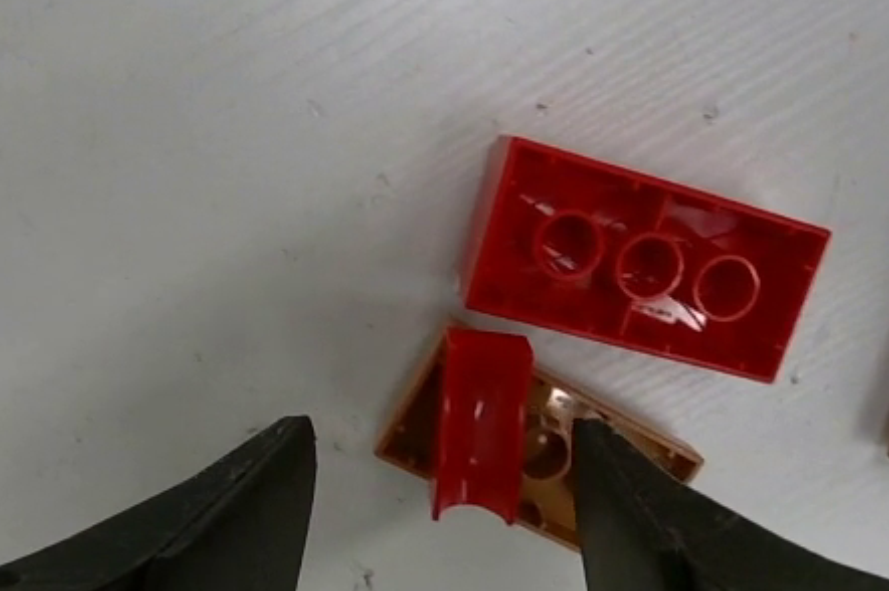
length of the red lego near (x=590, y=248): 6.6 cm.
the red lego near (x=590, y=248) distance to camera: 14.6 cm.
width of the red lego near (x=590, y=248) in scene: 3.2 cm.
